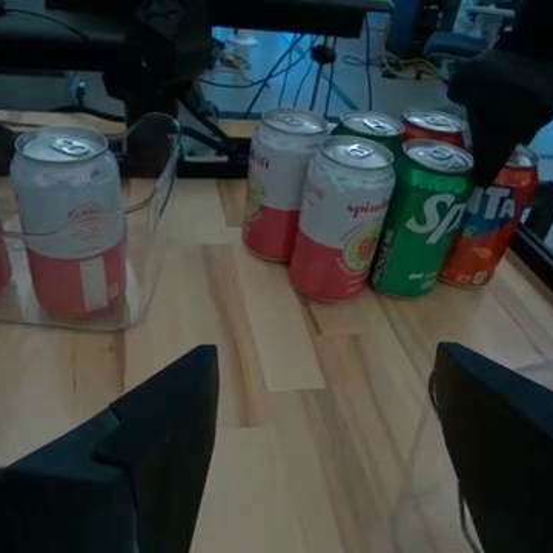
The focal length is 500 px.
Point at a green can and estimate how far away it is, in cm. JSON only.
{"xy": [433, 189], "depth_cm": 36.4}
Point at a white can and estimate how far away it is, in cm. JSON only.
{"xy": [65, 163], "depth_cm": 29.3}
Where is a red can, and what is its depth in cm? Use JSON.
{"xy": [501, 200], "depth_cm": 39.5}
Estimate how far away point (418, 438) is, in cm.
31.9
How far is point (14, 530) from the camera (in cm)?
3.7
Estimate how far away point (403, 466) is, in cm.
30.2
